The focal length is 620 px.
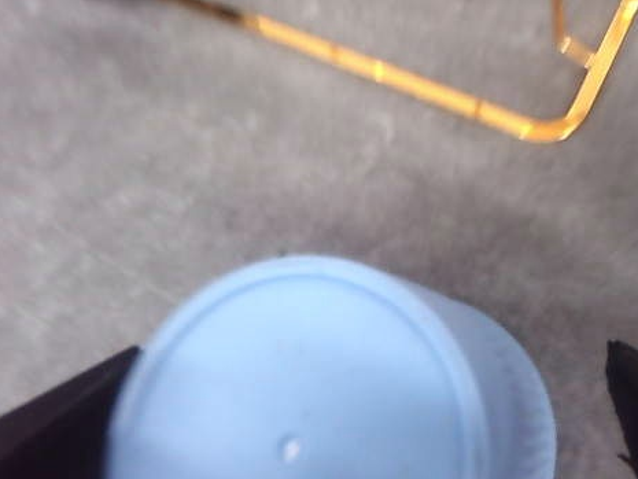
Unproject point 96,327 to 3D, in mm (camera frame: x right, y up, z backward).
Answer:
(-78, -31, -229)

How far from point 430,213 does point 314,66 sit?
0.244 ft

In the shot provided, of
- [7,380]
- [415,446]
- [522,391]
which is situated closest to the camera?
[415,446]

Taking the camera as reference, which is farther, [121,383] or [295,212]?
[295,212]

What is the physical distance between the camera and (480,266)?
7.71 inches

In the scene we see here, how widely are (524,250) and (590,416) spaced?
52 mm

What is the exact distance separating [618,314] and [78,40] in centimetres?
23.6

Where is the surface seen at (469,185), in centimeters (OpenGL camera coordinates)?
(5.1, 1.8, -20.4)

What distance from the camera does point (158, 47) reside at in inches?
10.13

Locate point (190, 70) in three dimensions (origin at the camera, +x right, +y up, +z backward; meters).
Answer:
(-0.051, 0.067, -0.249)

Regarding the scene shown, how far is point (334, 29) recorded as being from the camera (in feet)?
0.775

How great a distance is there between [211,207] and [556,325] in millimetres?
125

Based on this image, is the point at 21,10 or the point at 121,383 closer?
the point at 121,383

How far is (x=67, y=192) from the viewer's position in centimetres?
24.9

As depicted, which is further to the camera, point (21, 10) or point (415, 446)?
point (21, 10)

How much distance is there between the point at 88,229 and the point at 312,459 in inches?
7.04

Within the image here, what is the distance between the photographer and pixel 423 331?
8.8 centimetres

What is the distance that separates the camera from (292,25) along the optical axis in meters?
0.242

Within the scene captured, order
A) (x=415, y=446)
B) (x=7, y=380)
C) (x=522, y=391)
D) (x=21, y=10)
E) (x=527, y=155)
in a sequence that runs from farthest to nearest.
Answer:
(x=21, y=10) > (x=7, y=380) > (x=527, y=155) > (x=522, y=391) > (x=415, y=446)

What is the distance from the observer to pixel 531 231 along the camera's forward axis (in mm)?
194

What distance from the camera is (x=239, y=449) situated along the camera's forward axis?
0.091 metres

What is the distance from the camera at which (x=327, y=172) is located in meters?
0.220
